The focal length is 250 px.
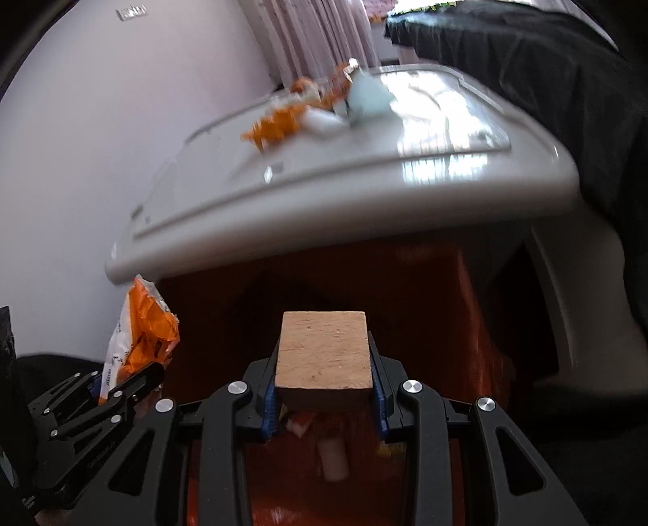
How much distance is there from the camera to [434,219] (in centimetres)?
16.7

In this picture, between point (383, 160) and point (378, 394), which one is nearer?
point (378, 394)

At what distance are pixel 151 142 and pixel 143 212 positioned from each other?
50.8 cm

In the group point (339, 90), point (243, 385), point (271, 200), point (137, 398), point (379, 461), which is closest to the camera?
point (243, 385)

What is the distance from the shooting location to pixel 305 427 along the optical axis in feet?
1.300

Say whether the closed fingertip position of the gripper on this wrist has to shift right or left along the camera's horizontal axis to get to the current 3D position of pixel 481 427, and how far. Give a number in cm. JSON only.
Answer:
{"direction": "right", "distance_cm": 4.3}

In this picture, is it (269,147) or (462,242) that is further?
(269,147)

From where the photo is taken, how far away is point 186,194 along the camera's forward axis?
294mm

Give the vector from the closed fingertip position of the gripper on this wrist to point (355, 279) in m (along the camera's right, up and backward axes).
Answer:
(0.026, 0.038, -0.107)

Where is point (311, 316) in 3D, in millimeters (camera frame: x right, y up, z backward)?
(-6, -15, -104)

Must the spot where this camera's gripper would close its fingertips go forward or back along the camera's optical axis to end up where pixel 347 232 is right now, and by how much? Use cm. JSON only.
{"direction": "forward", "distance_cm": 5.3}

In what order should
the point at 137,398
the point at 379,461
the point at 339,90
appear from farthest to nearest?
the point at 379,461
the point at 339,90
the point at 137,398

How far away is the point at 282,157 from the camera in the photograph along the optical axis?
0.848 ft

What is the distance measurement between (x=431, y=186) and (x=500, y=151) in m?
0.107

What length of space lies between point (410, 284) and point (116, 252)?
0.425 metres

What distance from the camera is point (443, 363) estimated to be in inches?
7.90

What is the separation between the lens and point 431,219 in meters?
0.167

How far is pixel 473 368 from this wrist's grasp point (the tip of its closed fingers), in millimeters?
105

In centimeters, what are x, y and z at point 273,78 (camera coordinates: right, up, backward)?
(-43.9, 165.1, -150.1)

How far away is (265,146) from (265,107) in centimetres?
22.1

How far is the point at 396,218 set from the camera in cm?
17.1

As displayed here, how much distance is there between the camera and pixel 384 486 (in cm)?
30.5

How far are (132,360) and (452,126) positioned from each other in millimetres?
373

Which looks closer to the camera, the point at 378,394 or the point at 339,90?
the point at 378,394

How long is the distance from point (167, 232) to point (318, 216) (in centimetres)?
20.1

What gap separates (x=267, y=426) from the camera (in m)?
0.064

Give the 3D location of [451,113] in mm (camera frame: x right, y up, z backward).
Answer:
(154, 207, -228)
